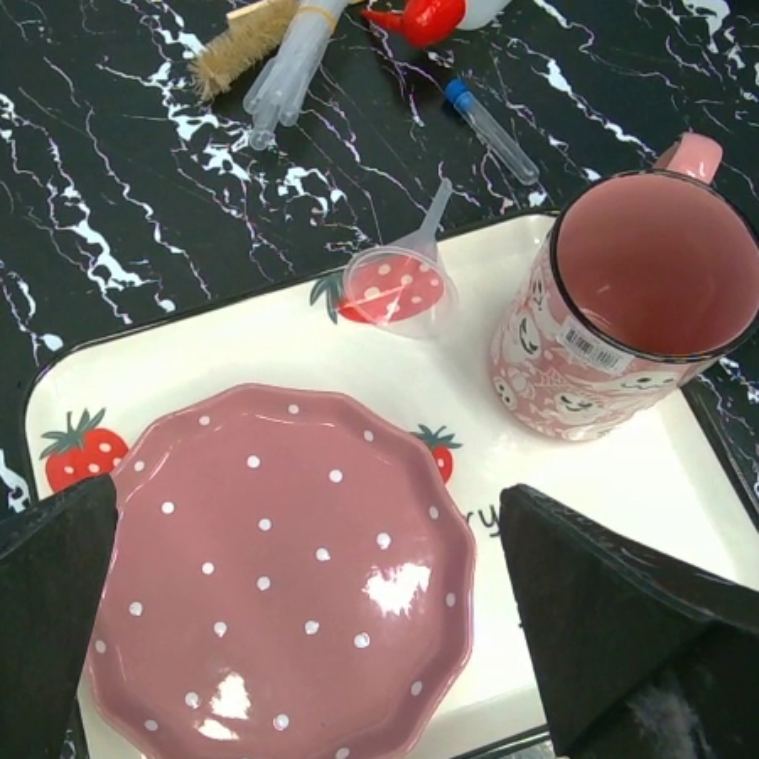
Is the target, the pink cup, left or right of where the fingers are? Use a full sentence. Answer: In the photo, the pink cup is found to the right of the gripper.
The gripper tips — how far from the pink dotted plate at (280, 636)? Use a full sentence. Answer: Measured at the fingertips, my distance to the pink dotted plate at (280, 636) is 193 mm.
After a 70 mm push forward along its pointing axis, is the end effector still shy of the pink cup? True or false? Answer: true
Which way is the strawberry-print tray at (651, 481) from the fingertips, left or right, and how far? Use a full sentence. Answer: The sideways correction needed to align the end effector with the strawberry-print tray at (651, 481) is 177 mm right.
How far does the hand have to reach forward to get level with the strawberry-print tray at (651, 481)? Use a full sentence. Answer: The forward distance from the fingertips along the tool axis to the strawberry-print tray at (651, 481) is 115 mm.
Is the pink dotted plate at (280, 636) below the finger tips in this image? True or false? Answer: True.
